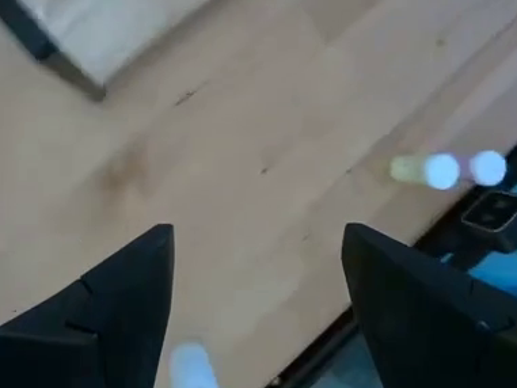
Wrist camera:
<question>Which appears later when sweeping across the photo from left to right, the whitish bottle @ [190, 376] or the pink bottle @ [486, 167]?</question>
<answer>The pink bottle.</answer>
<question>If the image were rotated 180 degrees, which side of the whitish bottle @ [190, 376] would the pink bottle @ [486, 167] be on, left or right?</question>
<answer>Left.</answer>
